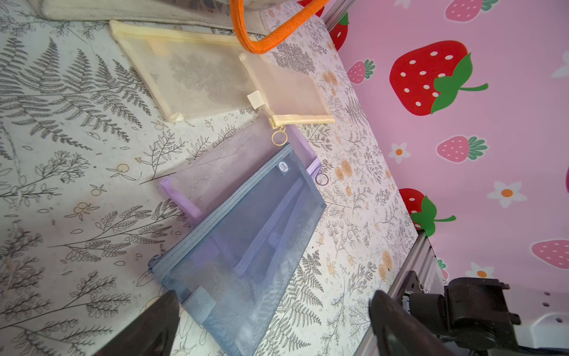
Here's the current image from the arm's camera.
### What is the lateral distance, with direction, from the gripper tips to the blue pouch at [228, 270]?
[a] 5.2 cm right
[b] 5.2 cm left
[b]

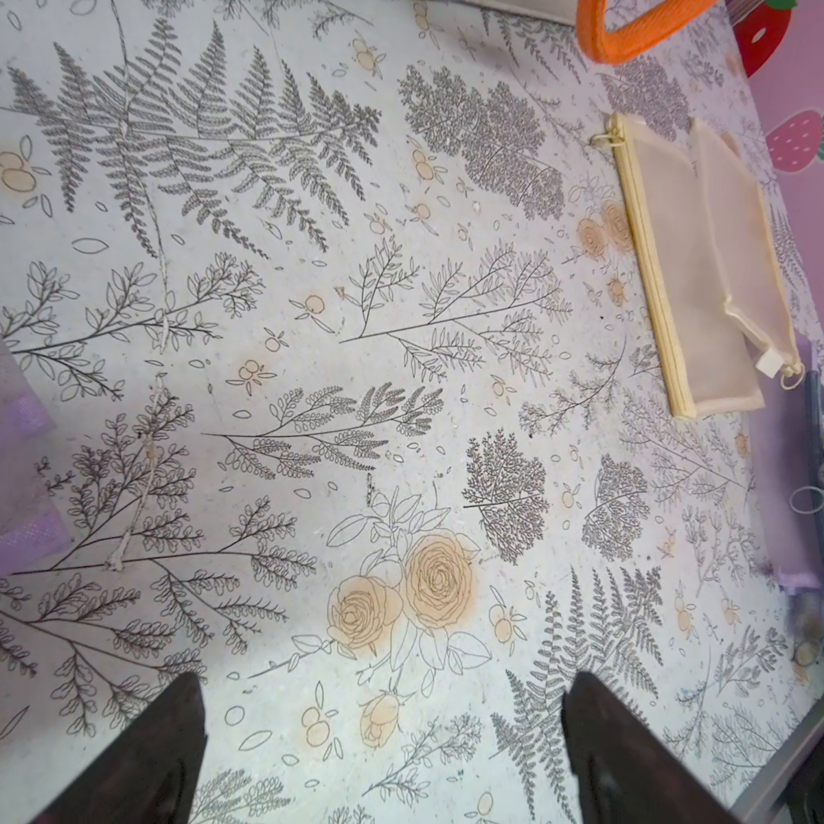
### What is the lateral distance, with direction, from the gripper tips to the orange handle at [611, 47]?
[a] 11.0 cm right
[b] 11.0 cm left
[a]

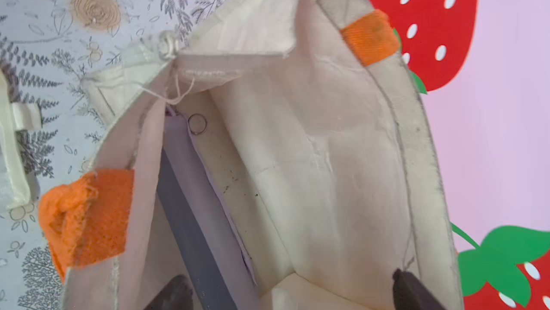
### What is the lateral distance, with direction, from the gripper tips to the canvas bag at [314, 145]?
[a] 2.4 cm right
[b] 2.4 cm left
[a]

